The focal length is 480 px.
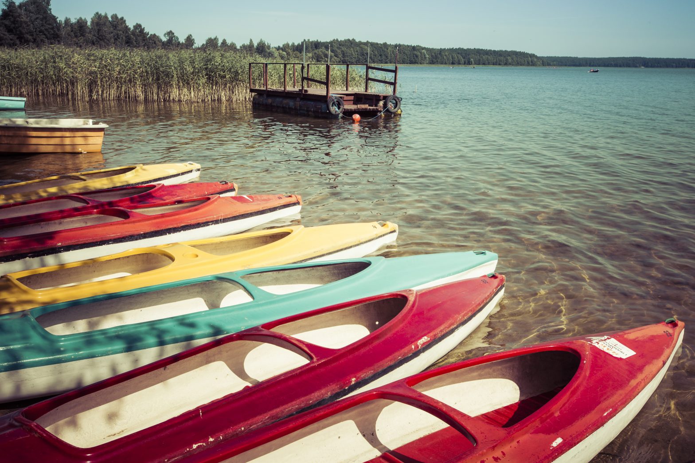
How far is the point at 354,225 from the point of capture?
590 cm

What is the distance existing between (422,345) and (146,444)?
1802 millimetres

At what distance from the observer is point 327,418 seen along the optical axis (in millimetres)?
2395

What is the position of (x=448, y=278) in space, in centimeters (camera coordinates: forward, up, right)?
(446, -44, 94)

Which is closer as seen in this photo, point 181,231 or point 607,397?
point 607,397

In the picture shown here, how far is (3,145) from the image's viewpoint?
11.1m

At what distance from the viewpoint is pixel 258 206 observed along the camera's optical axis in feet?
21.3

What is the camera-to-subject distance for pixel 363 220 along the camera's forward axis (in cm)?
750

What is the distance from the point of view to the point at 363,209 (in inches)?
319

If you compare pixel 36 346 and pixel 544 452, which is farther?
pixel 36 346

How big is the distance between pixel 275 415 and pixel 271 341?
0.55 m

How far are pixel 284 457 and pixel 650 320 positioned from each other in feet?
13.3

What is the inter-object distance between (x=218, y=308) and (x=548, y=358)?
229 cm

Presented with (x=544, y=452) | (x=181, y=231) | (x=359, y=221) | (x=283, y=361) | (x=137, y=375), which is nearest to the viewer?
(x=544, y=452)

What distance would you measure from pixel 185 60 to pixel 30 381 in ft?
75.4

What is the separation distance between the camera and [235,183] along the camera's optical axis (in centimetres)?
950

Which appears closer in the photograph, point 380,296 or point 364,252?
point 380,296

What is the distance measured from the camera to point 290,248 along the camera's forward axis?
493 centimetres

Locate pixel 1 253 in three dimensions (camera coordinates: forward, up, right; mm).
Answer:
(4570, -206, -3292)

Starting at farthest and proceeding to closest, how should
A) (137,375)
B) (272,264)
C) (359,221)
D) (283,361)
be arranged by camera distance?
(359,221) → (272,264) → (283,361) → (137,375)

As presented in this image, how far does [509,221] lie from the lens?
751 cm

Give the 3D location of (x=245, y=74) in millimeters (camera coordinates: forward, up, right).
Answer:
(25016, 8163, -5292)

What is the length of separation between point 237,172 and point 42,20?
90.5 m
